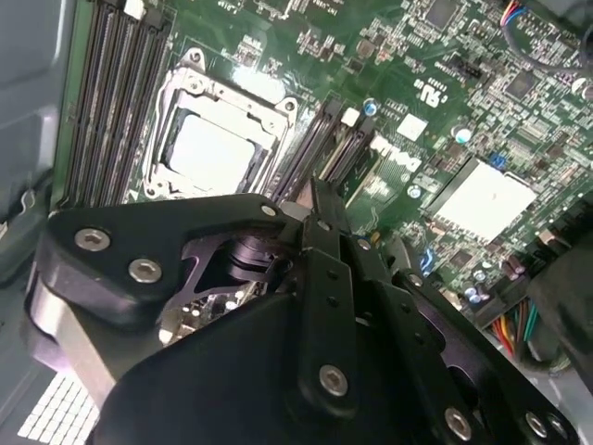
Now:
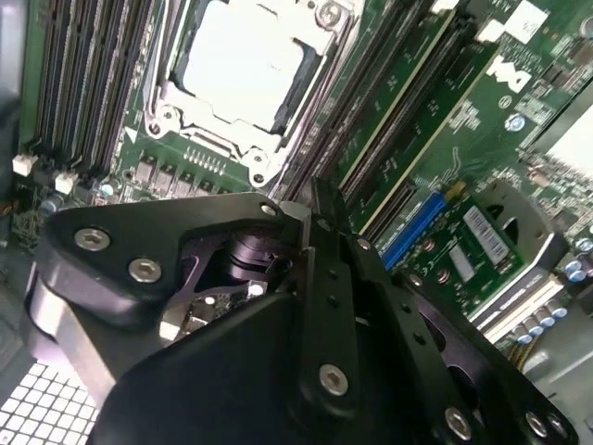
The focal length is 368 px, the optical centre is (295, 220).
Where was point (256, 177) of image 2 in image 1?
hidden
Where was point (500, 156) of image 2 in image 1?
[407, 213]
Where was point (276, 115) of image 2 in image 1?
[239, 185]
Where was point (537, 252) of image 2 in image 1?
hidden
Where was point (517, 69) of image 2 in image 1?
[411, 156]
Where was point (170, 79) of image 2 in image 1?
[161, 161]
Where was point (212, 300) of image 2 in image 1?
[197, 312]
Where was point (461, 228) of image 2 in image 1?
hidden
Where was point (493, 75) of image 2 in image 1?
[394, 160]
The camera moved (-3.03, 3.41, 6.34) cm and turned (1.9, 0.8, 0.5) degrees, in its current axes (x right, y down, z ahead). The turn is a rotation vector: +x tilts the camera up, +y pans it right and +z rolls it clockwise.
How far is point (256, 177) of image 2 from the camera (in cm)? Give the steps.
In image 1: hidden, so can't triangulate
Estimated depth ≈ 19.1 cm
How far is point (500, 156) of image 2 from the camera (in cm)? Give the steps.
In image 1: (407, 213)
Lens distortion: small
With the camera's turn undone = (407, 213) rotated by (-1.9, -0.8, -0.5) degrees = (401, 224)
Disparity in x = 401 - 500 = -99 px
Pixels from centre = 401 - 295 = 106 px
Depth = (focal length × move right - pixels from centre × move ahead) / disparity = (368 × (-3.03) - 106 × 6.34) / (-99) = (-1115.04 - 672.04) / (-99) = -1787.08 / (-99) = 18.1 cm
